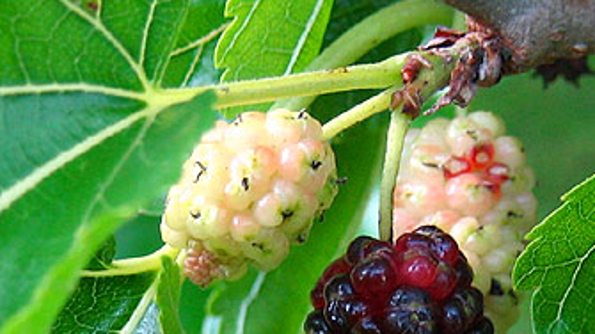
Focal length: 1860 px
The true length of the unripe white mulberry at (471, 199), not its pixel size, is 0.020 m.
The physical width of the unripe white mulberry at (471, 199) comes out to 0.014 m.
